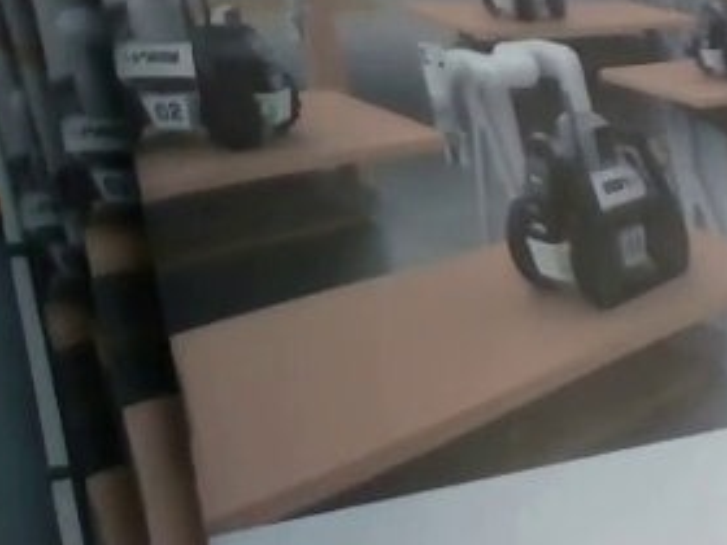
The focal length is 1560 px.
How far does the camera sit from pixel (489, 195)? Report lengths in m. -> 0.325 m.
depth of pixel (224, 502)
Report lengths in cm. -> Approximately 26.1 cm.
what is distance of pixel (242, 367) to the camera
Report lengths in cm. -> The depth is 26.8 cm.
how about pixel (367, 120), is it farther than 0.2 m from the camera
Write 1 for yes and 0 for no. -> 1
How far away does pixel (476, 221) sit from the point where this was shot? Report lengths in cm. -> Approximately 32.0 cm.
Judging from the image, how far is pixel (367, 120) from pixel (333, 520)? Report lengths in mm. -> Straight line: 79 mm.
